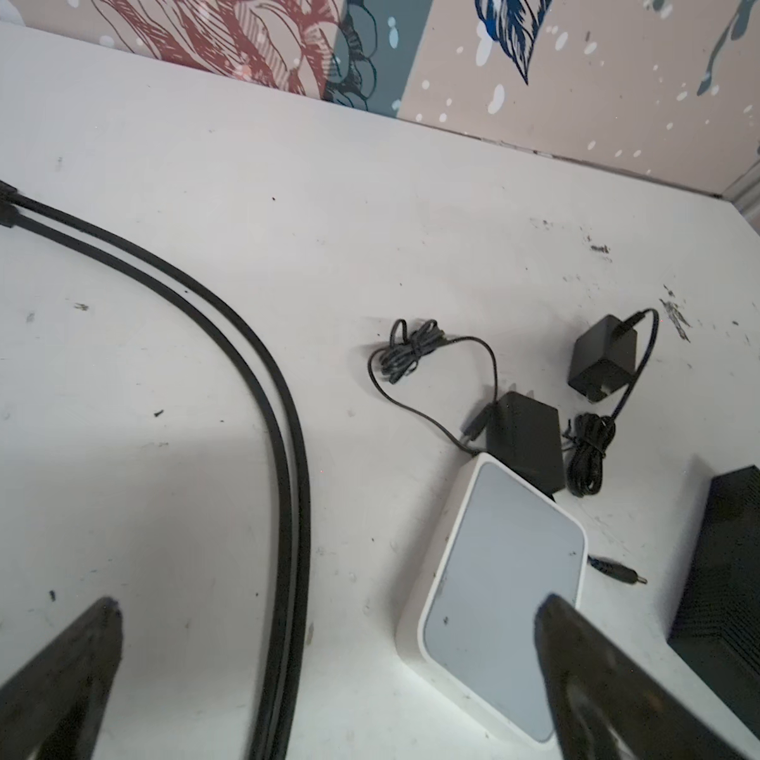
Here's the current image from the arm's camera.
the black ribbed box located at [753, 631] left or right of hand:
right
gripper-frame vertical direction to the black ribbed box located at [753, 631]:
down
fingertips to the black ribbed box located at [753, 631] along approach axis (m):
0.077
